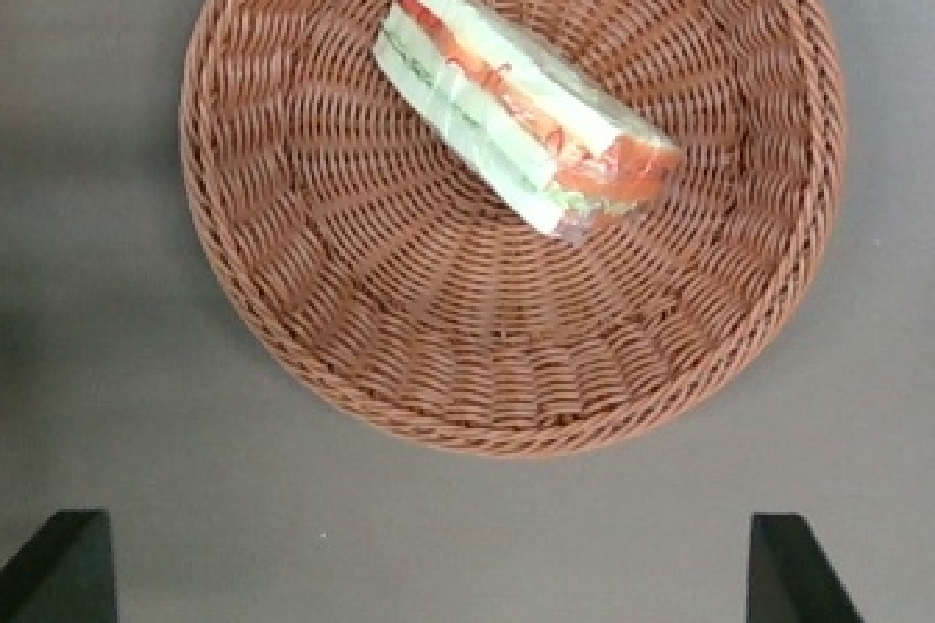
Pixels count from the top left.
Q: Test item: indicate whether the sandwich at (527, 104) is located left or right of the gripper. Use a full sentence.
A: Relative to the end effector, the sandwich at (527, 104) falls on the right.
Q: Would moving the gripper 13 cm in its pointing direction leave it still before the sandwich at (527, 104)? True or false?
A: true
